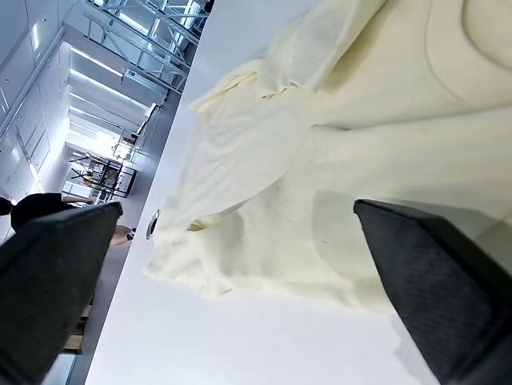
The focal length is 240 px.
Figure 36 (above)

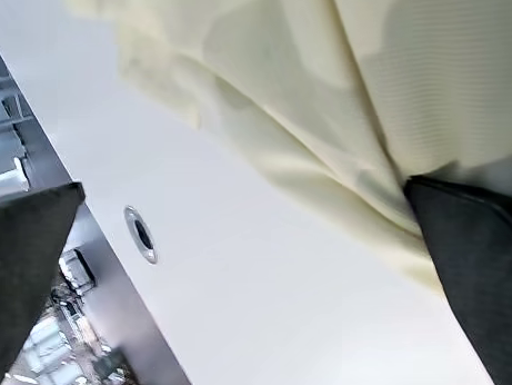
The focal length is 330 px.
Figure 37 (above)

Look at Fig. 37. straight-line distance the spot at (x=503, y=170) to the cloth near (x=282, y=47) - 65 mm
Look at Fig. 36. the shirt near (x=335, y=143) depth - 146 mm
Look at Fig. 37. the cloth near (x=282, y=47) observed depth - 97 mm
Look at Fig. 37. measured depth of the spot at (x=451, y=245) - 67 mm
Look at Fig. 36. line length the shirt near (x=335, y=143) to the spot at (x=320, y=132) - 18 mm
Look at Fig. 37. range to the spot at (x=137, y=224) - 342 mm
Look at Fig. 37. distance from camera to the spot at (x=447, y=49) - 66 mm
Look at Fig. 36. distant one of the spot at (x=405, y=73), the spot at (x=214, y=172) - the spot at (x=214, y=172)
